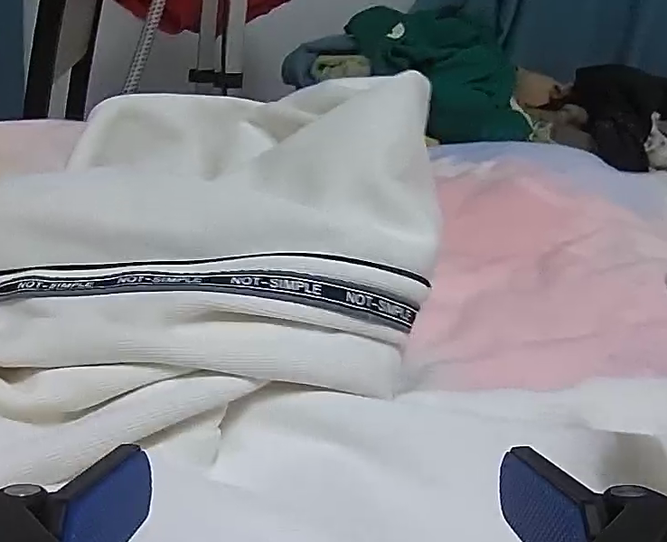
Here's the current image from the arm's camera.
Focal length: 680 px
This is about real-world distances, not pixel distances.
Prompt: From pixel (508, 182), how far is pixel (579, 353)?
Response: 24.9 centimeters

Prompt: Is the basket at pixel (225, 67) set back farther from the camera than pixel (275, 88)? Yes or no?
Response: not in view

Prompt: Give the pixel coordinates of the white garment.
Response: (159, 244)

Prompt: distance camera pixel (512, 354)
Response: 40.8 centimeters

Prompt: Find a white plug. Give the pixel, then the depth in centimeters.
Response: not in view

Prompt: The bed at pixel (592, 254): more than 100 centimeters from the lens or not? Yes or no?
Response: no

